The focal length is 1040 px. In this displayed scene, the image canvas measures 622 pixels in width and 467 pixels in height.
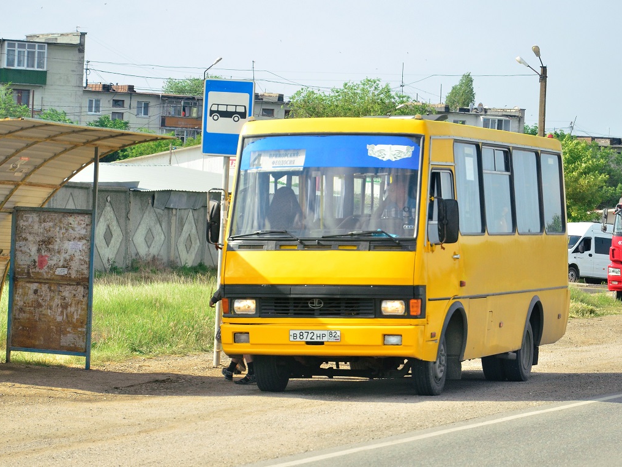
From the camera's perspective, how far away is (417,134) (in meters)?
10.7

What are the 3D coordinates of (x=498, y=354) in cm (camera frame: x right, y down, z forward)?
(233, 150, 1283)

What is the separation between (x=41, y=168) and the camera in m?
12.6

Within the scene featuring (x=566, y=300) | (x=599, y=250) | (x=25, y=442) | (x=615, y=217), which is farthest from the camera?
(x=599, y=250)

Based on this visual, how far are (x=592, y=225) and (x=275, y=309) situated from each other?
34.1 meters

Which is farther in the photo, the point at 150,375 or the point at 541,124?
the point at 541,124

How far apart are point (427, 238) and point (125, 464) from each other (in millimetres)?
4262

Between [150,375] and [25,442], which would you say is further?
[150,375]

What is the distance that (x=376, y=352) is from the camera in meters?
10.1

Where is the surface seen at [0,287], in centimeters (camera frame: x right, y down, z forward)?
(-386, 67, 1290)

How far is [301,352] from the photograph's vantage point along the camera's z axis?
10.2 metres

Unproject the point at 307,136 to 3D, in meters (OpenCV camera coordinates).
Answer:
(-0.04, -1.01, 10.85)

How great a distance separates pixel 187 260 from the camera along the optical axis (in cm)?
3075

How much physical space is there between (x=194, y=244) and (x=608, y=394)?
20.8 meters

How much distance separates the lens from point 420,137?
35.0ft

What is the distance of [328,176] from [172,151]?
160 ft

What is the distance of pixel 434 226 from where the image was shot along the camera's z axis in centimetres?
1049

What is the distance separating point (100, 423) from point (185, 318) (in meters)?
7.85

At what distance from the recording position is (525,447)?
8.06 metres

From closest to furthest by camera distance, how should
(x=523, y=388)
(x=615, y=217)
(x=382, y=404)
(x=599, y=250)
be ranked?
(x=382, y=404) < (x=523, y=388) < (x=615, y=217) < (x=599, y=250)

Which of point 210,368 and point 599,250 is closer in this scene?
point 210,368

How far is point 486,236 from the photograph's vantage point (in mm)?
12053

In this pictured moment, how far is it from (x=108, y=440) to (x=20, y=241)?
5005 millimetres
